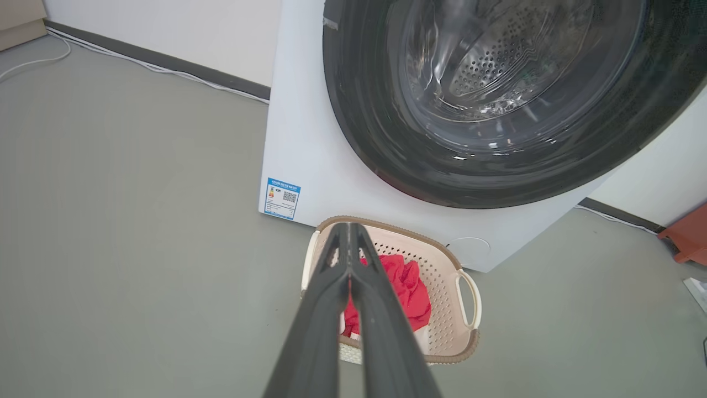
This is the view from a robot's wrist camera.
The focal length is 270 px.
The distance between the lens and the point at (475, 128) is 46 centimeters.
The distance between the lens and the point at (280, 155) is 50 centimeters.
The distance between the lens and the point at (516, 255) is 79 centimeters.
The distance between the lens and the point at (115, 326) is 42 centimeters.
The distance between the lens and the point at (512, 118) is 45 centimeters.
